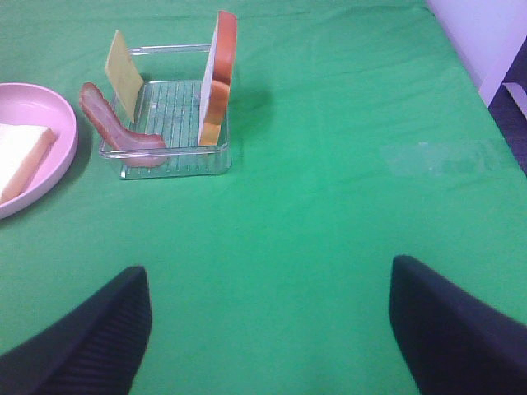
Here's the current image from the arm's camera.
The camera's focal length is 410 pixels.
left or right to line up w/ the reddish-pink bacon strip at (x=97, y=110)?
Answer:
left
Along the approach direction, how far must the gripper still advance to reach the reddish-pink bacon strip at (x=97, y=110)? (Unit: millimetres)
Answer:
323
